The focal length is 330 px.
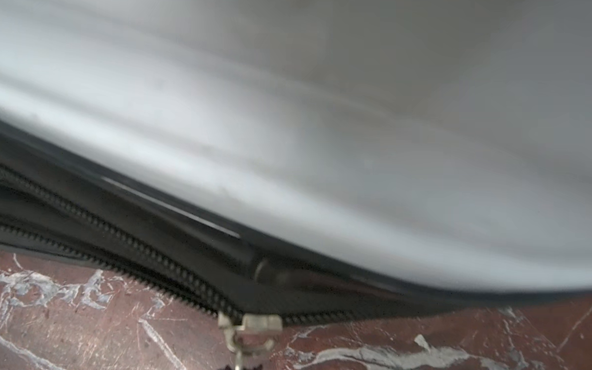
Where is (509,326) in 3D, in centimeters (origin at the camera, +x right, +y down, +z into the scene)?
(12.5, 8.1, 22.8)

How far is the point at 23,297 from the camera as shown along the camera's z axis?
179mm

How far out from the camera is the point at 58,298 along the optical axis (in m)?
0.183

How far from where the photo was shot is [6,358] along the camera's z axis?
0.561 feet

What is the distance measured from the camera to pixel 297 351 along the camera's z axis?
0.666 ft

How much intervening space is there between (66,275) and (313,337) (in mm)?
160

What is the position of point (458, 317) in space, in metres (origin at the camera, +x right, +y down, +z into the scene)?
(0.096, 0.076, 0.224)

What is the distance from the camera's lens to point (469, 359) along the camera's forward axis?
0.220m

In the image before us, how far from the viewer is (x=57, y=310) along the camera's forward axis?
181 mm

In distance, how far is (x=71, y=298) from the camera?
184 millimetres

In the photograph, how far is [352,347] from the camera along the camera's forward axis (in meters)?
0.209

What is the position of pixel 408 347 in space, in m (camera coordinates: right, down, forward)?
(0.065, 0.092, 0.215)

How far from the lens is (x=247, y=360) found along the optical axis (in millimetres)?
195
